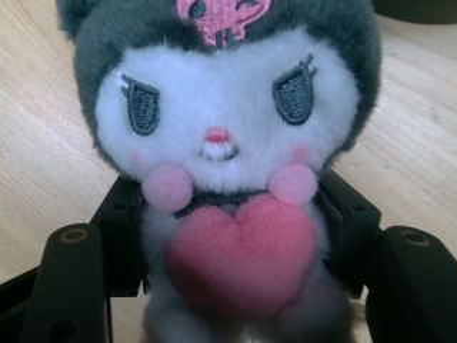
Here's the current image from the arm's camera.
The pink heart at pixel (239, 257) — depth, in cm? Close to 6.4 cm.
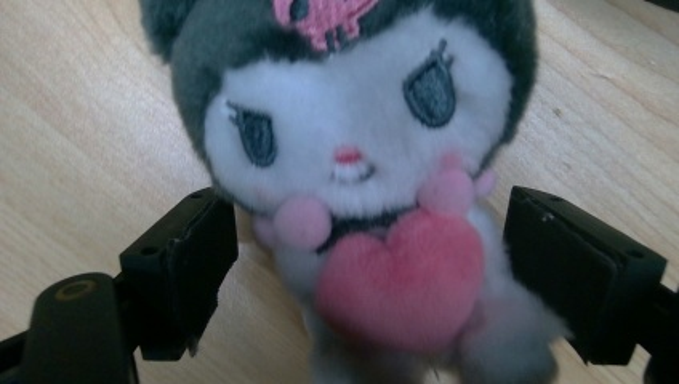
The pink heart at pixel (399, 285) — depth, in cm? Close to 5.1 cm.
